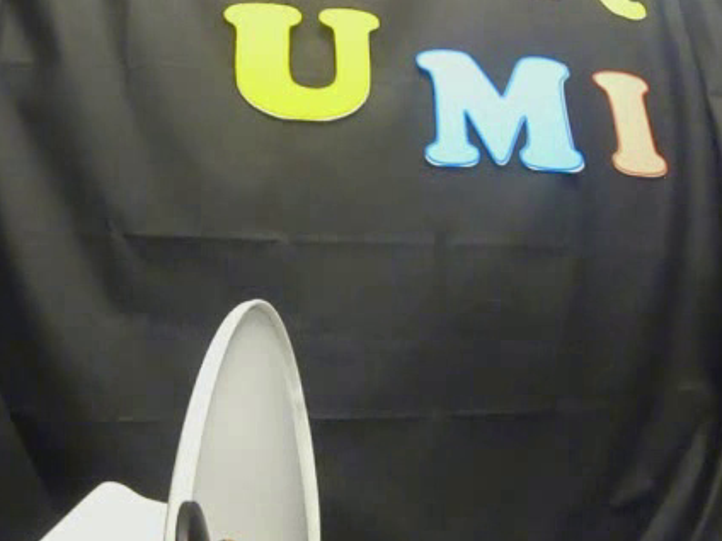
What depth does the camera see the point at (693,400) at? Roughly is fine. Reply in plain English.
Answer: The estimated depth of the point at (693,400) from the camera is 47 inches.
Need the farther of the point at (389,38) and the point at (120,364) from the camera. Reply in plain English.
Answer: Looking at the point at (389,38) and the point at (120,364), the one further back is the point at (389,38).
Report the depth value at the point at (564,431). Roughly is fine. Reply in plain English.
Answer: The point at (564,431) appears at a camera distance of 47 inches.
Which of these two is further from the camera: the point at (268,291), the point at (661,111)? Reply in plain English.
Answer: Of the point at (268,291) and the point at (661,111), the one sitting further away is the point at (661,111).
